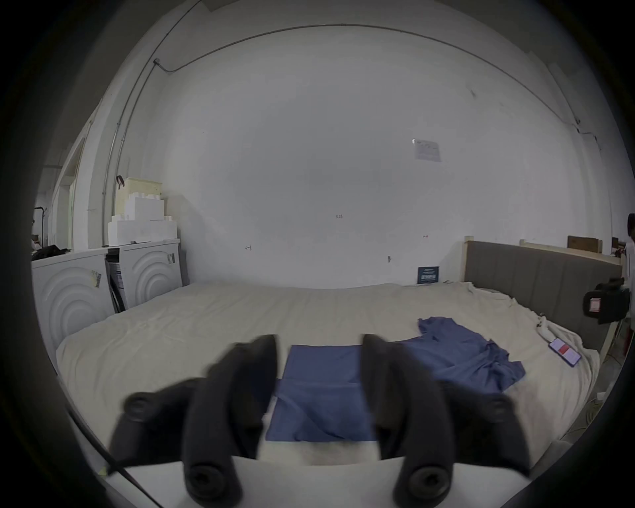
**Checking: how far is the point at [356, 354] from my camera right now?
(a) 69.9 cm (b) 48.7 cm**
b

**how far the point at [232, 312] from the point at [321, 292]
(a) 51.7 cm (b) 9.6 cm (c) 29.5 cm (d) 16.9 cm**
a

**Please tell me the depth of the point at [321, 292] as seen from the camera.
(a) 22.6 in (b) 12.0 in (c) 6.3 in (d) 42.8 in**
d

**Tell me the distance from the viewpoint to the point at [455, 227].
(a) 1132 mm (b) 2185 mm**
a

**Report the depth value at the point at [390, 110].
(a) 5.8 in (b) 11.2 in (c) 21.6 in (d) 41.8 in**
d

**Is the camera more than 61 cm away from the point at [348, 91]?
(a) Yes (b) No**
a

